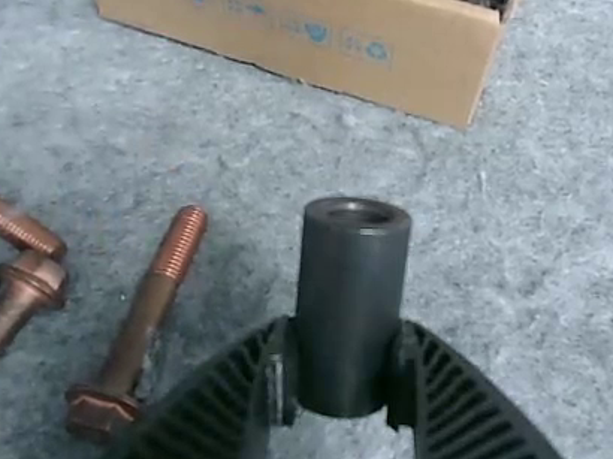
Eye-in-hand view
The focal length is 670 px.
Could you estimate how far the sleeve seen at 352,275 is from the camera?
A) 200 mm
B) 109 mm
B
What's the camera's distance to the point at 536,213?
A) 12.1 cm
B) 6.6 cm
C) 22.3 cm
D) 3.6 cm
C
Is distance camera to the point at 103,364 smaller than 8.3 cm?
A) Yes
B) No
B
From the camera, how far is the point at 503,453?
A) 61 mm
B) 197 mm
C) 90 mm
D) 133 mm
C
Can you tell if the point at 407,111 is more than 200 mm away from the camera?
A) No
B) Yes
B
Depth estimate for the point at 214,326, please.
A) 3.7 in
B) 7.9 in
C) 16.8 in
B
